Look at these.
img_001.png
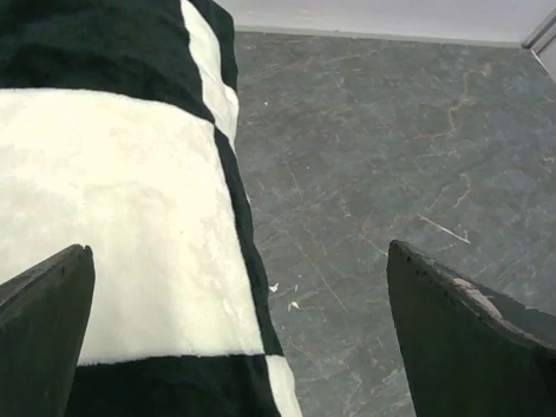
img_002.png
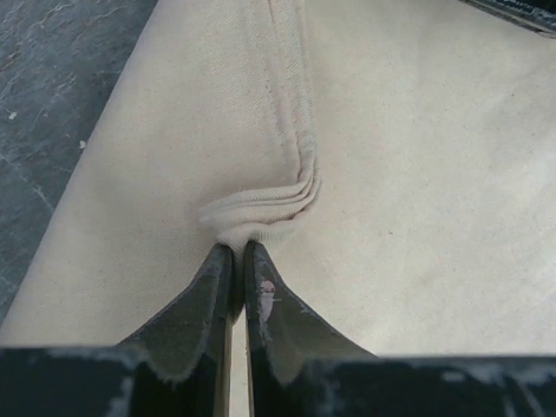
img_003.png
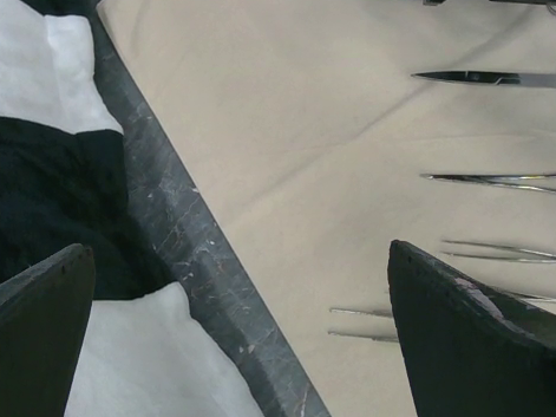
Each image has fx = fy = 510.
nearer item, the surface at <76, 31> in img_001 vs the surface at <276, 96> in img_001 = The surface at <76, 31> in img_001
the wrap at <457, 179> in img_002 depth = 21 cm
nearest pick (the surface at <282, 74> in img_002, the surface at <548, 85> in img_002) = The surface at <282, 74> in img_002
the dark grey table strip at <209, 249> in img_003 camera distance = 43 cm
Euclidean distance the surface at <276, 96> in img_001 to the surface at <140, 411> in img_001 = 47 cm
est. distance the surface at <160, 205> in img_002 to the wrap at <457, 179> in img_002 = 12 cm
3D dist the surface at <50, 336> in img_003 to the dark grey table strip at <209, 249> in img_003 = 31 cm
